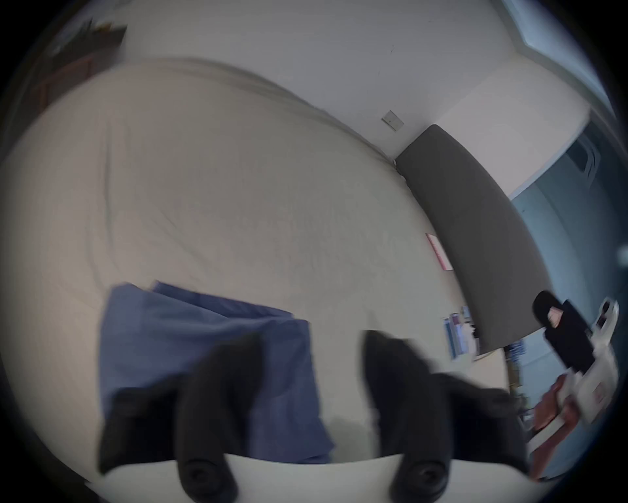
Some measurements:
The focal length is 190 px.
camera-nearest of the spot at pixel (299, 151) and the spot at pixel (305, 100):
the spot at pixel (299, 151)
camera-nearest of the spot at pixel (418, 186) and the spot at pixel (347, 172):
the spot at pixel (347, 172)
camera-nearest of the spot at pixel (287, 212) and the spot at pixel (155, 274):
the spot at pixel (155, 274)
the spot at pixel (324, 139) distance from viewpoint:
0.67 m
